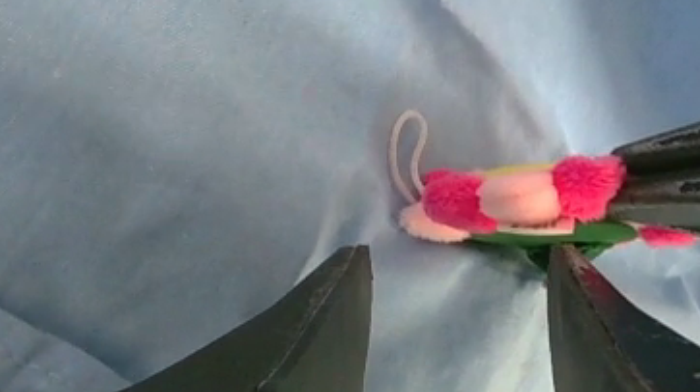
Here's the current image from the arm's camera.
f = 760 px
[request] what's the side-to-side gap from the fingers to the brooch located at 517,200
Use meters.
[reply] Right 0.012 m.
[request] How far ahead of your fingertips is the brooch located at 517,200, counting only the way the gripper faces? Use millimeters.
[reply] Approximately 11 mm.
